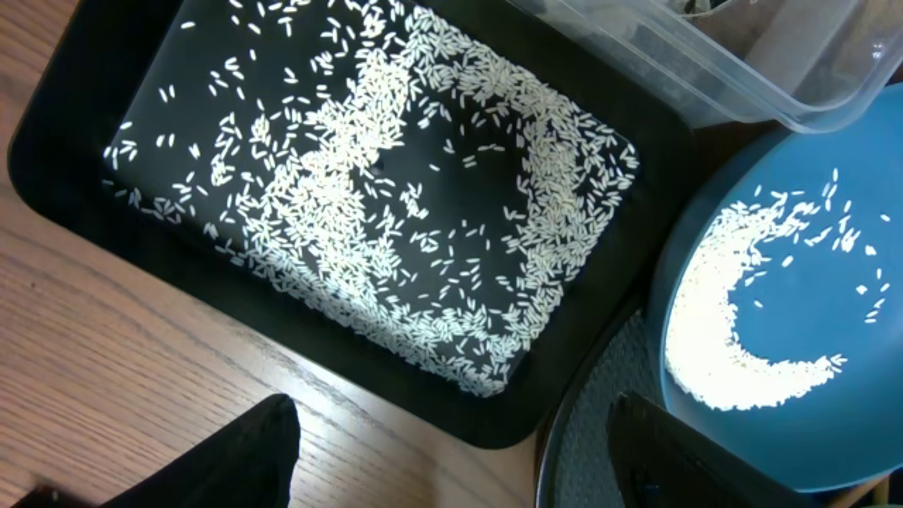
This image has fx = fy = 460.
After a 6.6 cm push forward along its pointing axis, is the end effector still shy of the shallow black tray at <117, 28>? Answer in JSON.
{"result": true}
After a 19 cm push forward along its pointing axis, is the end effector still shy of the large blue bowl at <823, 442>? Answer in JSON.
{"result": false}
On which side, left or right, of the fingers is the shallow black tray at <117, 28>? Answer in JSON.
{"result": "left"}
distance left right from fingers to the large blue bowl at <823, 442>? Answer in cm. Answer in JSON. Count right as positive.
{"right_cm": 21.8}
